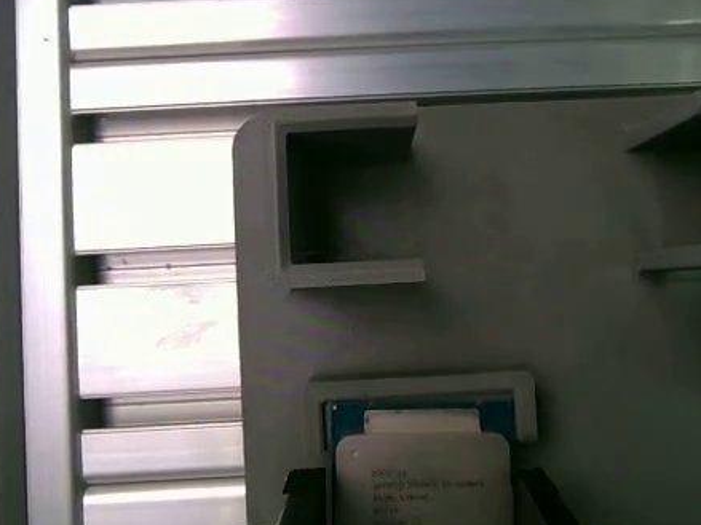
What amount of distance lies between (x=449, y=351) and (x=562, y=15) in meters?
0.102

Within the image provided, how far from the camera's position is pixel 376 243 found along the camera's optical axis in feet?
0.564

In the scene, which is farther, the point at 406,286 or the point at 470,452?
the point at 406,286

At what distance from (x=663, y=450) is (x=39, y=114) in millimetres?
196

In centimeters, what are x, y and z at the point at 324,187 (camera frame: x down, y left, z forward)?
(-2.0, 0.7, 17.3)

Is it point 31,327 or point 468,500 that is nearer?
point 468,500

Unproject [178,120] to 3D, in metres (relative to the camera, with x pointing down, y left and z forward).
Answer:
(-0.041, 0.049, 0.182)

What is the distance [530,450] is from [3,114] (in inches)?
6.82

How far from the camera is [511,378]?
0.521 ft

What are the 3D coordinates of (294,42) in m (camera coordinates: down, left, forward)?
(-0.063, 0.016, 0.180)

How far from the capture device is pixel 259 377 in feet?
0.563

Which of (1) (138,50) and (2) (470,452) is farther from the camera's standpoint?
(1) (138,50)

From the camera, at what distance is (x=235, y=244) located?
0.571 feet

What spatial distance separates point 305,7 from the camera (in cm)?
18.0

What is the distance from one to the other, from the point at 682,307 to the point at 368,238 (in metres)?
0.088

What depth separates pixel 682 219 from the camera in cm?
16.9

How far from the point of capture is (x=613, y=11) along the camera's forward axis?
177 mm

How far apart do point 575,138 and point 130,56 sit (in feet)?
0.421

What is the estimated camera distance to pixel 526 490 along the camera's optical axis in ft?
0.445

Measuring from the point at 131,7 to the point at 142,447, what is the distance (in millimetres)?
125

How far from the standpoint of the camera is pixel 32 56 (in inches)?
7.15
